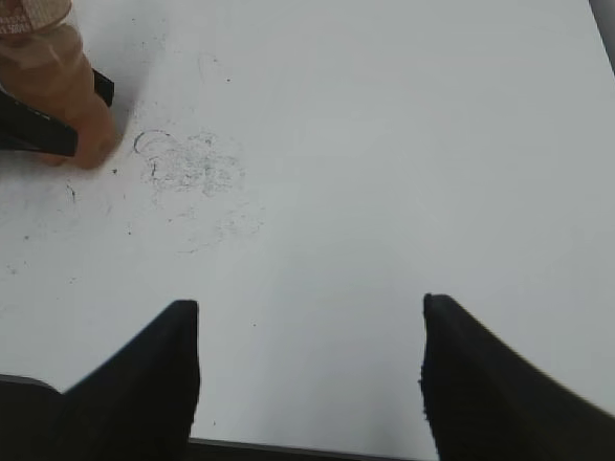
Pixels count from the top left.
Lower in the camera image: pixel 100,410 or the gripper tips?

pixel 100,410

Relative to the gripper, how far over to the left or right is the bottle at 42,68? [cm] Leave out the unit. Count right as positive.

-15.1

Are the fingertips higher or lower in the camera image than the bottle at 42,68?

lower

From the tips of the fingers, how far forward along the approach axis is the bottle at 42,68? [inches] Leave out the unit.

8.4

